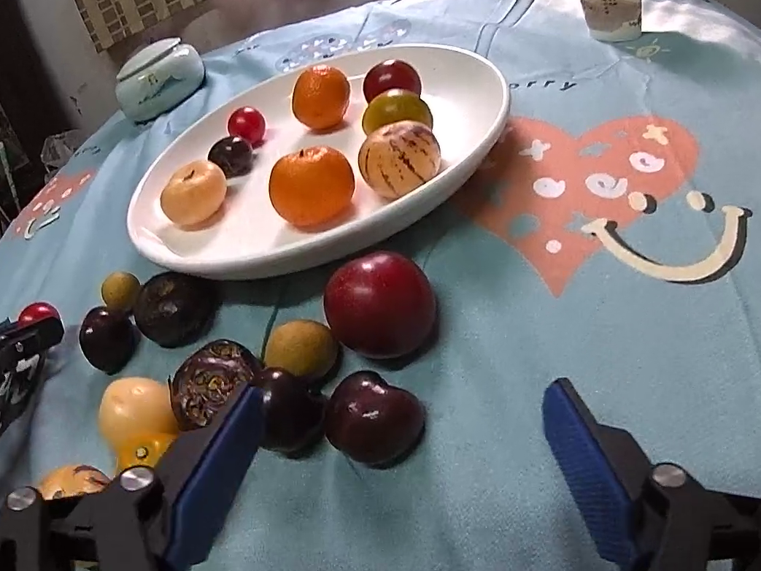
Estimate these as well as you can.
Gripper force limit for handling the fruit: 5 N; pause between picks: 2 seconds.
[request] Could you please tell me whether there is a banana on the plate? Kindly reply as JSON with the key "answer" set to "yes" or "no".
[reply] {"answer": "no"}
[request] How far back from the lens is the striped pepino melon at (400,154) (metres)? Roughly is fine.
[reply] 0.21 m
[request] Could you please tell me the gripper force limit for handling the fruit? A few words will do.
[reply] 5 N
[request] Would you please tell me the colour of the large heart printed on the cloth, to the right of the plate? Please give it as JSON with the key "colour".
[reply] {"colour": "orange"}
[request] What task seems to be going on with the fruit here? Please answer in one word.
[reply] Sorting
